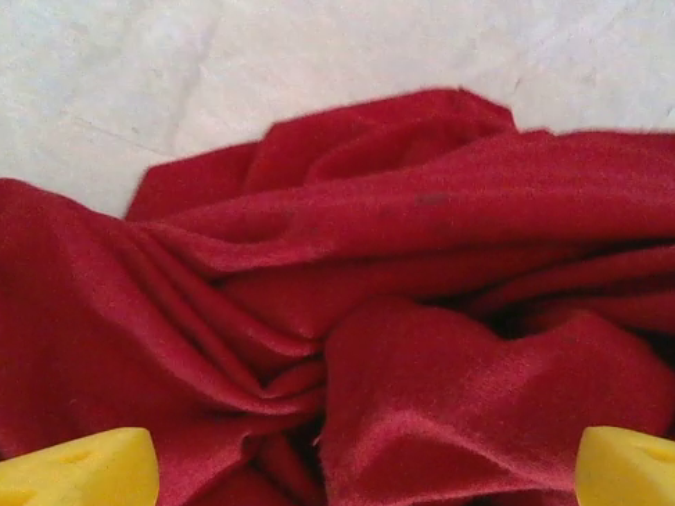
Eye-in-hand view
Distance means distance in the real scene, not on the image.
measured distance point [343, 200] to point [215, 279]	0.047 meters
point [24, 86] depth from viewpoint	0.206 meters
point [423, 211] depth value	0.132 meters
